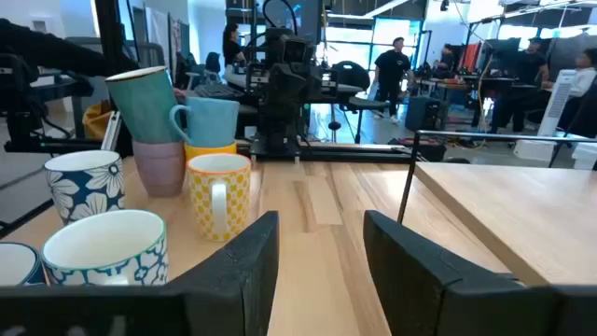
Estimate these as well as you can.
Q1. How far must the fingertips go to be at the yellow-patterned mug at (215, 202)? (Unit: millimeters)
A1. about 275 millimeters

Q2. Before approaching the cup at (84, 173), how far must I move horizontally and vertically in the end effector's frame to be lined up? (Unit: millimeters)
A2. left by 265 millimeters, down by 76 millimeters

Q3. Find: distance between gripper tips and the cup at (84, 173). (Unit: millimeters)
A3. about 367 millimeters

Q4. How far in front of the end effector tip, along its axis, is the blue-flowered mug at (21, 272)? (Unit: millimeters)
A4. about 64 millimeters

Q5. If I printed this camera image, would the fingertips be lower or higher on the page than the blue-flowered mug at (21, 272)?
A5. higher

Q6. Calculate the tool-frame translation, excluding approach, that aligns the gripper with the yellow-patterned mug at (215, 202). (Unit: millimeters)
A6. left by 106 millimeters, down by 108 millimeters

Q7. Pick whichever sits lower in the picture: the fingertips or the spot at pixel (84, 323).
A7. the spot at pixel (84, 323)

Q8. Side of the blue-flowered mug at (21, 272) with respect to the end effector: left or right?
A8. left

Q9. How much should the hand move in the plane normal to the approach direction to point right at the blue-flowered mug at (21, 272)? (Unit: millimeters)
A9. left by 189 millimeters, down by 76 millimeters

